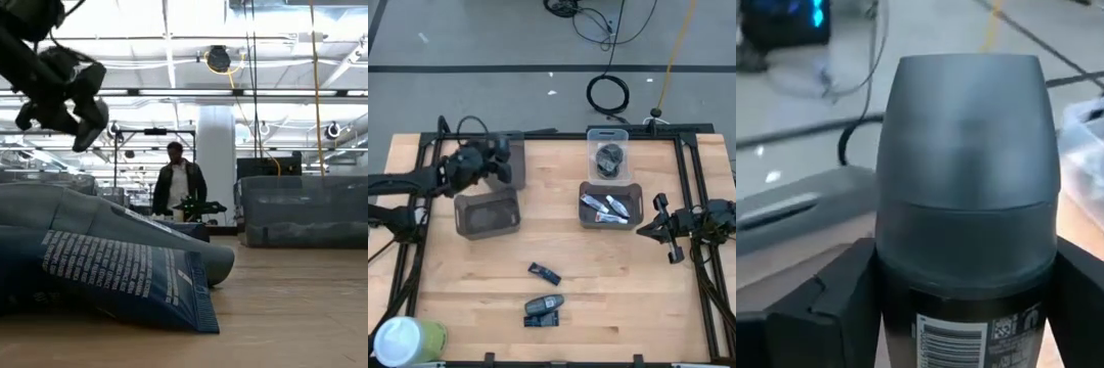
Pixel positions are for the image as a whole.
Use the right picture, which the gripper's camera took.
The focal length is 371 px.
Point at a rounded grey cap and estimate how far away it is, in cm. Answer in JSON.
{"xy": [961, 190], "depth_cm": 7.6}
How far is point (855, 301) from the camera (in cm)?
6.6
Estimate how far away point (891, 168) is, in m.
0.083
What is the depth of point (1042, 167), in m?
0.080
